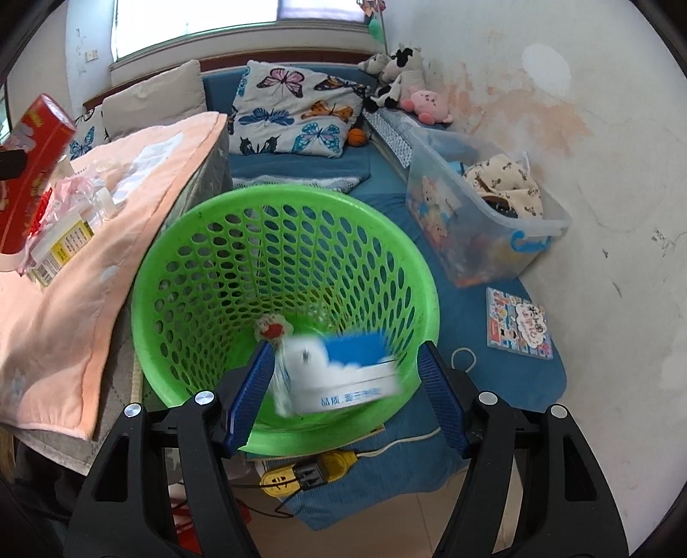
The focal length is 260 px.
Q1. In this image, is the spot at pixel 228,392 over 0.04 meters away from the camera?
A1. Yes

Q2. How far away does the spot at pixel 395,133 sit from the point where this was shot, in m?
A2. 0.899

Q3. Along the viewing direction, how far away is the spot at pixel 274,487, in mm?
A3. 308

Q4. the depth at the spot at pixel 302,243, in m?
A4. 0.320

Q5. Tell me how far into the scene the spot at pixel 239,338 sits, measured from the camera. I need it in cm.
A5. 37.4

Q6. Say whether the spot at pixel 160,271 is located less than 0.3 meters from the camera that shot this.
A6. Yes

